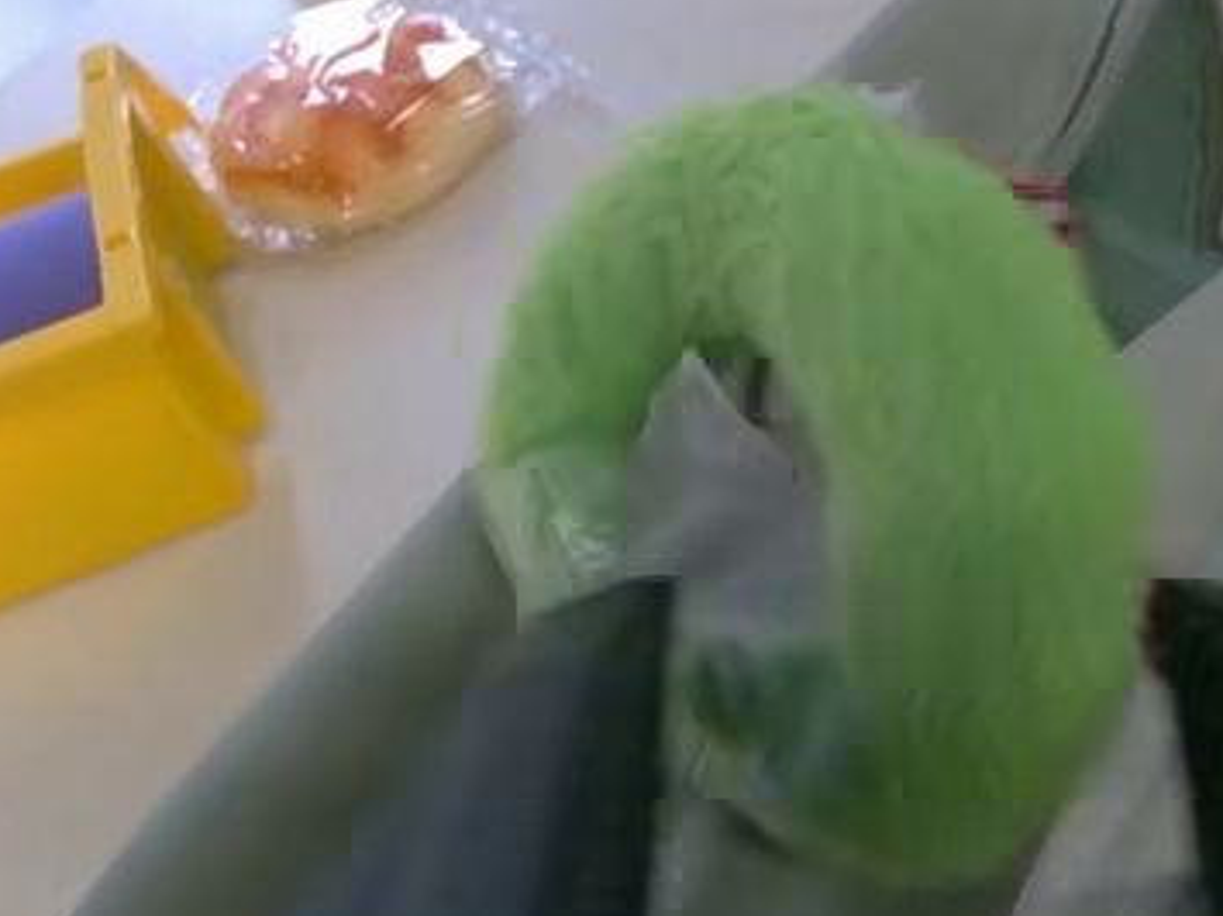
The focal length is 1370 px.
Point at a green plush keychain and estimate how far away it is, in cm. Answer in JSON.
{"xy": [787, 229], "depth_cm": 9.7}
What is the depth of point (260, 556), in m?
0.353
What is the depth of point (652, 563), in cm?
10.9
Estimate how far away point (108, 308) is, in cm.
30.9
